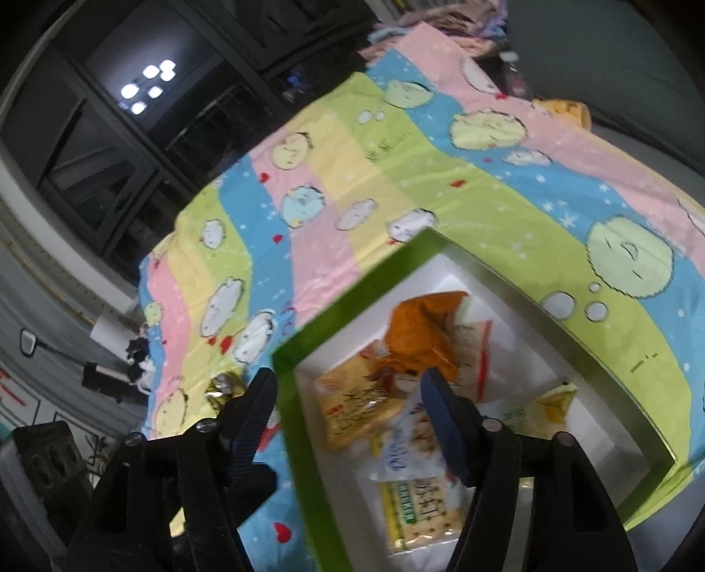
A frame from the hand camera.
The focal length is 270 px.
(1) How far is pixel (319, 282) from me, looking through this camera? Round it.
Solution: Pixel (319, 282) lies at roughly 40 centimeters from the camera.
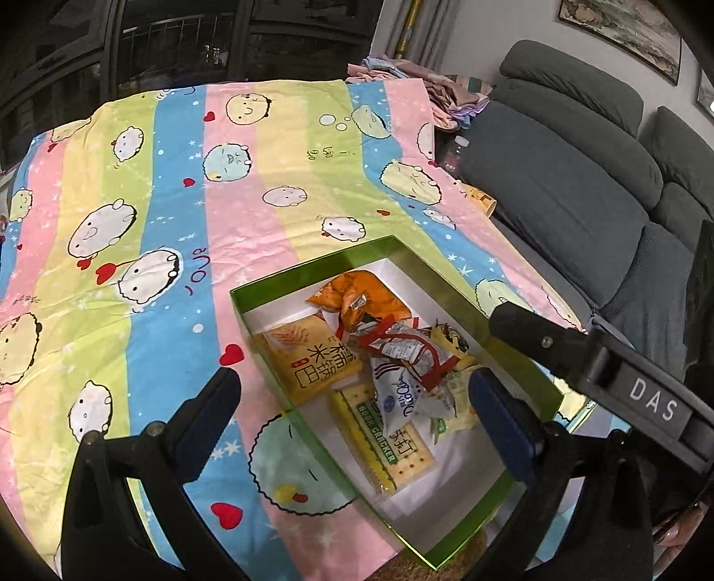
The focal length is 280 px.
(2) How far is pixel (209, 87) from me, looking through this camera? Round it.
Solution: Pixel (209, 87) lies at roughly 42 centimeters from the camera.
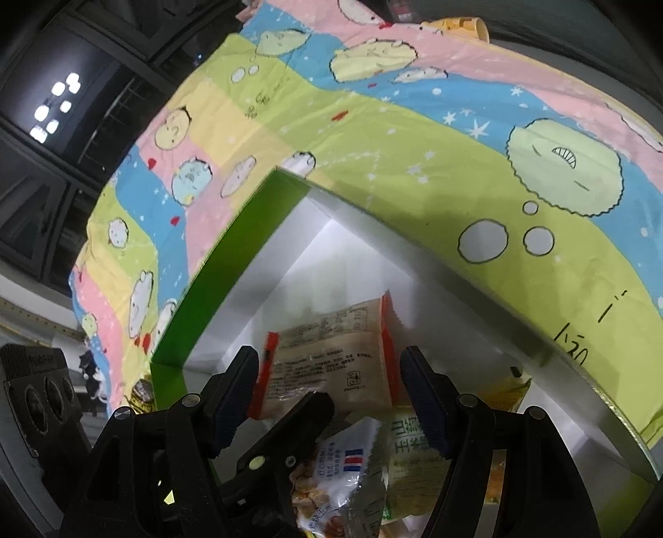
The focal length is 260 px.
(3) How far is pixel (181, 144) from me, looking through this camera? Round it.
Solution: Pixel (181, 144) lies at roughly 41 centimeters from the camera.
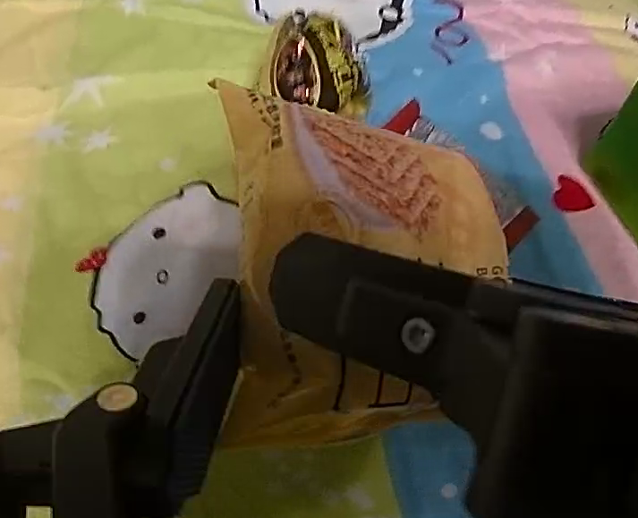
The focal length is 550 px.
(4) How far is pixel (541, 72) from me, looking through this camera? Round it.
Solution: Pixel (541, 72) lies at roughly 31 centimeters from the camera.
